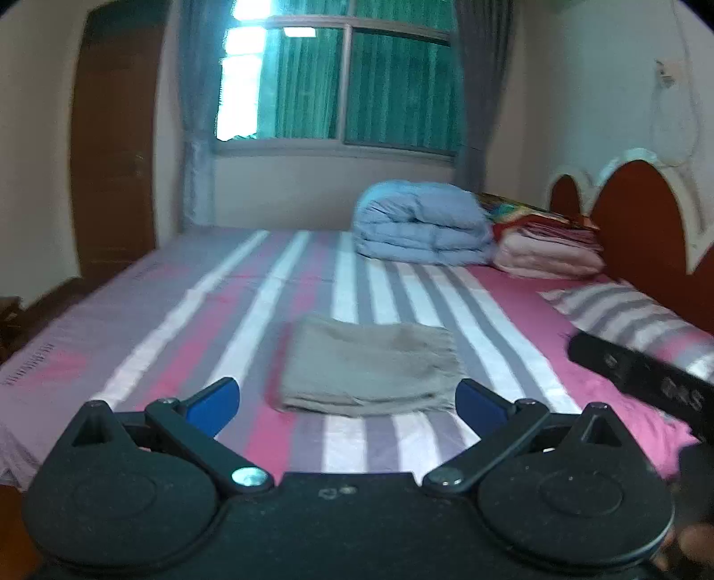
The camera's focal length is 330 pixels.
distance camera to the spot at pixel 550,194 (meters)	1.5
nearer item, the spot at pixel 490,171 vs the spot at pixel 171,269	spot at pixel 171,269
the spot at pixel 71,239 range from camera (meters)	1.8
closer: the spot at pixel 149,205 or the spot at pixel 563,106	spot at pixel 563,106
